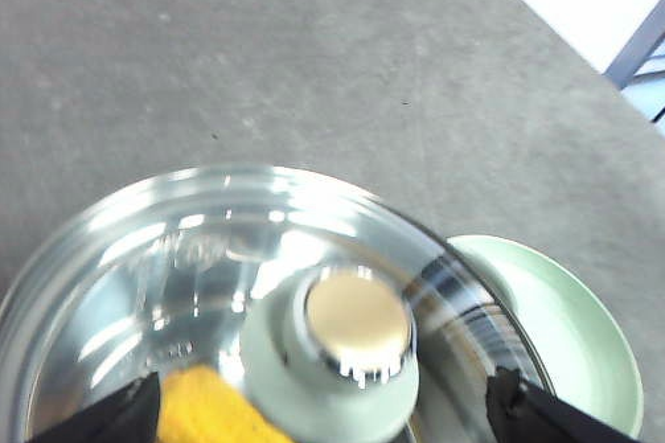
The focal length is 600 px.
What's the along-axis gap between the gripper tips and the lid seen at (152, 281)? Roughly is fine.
~6 inches.

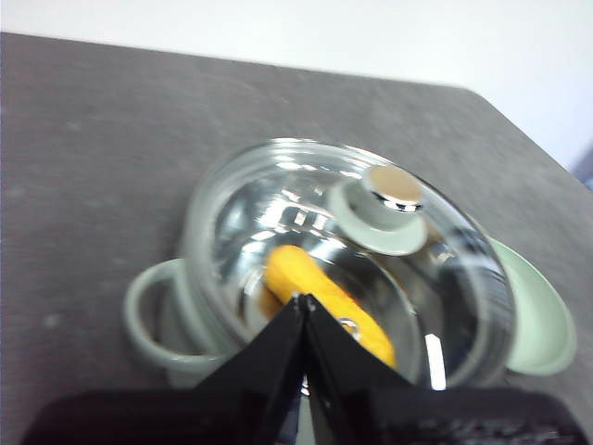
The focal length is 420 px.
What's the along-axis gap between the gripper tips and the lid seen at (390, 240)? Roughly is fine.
~5 inches.

